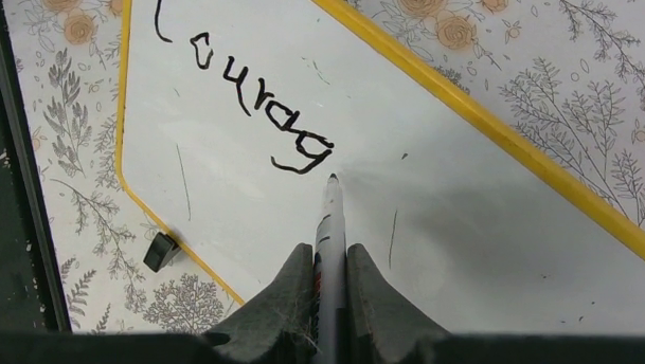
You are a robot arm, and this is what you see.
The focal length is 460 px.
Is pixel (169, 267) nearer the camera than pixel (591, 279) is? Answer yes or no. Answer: No
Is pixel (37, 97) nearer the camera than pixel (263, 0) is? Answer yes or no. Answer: No
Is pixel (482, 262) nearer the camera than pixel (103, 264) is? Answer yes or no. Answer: Yes
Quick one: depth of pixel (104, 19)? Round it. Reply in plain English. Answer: Somewhere near 0.39m.
